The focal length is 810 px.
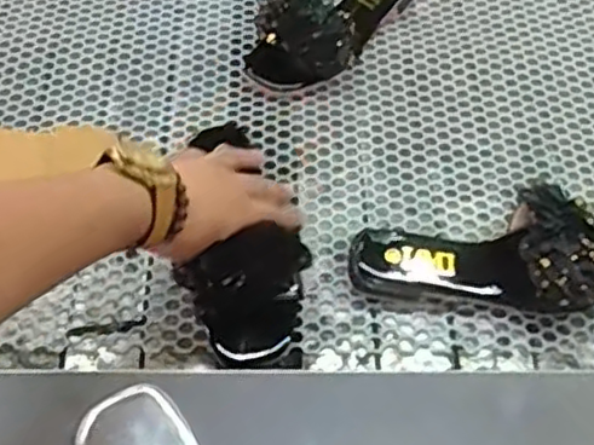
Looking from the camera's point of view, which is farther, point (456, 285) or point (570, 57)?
point (570, 57)

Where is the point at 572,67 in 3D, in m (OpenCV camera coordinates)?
(0.302, -0.170, 0.893)

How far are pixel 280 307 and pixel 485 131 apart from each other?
300 millimetres

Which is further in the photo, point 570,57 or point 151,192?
point 570,57

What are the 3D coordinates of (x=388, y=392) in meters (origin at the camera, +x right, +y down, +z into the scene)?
(0.068, 0.126, 0.609)

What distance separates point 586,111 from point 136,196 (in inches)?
20.30

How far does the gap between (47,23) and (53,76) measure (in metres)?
0.079

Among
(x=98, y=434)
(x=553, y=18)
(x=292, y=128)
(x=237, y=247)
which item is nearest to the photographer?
(x=98, y=434)

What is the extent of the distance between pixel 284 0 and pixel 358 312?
326 mm

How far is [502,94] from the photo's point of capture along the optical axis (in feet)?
2.814

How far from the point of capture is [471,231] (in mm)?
752

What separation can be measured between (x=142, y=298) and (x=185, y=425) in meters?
0.156

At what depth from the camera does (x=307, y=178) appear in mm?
788

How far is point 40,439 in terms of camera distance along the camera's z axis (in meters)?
0.595

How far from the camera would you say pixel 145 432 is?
581 millimetres

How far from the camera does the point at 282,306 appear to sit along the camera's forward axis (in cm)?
69.0

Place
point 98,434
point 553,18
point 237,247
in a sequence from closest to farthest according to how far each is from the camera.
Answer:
point 98,434 < point 237,247 < point 553,18

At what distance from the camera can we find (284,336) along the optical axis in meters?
0.688

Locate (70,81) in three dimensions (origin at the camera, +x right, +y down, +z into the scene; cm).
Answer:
(-23.9, -14.9, 85.2)

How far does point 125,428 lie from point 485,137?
0.462m

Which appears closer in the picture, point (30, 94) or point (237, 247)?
point (237, 247)

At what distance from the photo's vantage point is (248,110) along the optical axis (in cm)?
83.7

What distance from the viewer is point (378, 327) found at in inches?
27.55
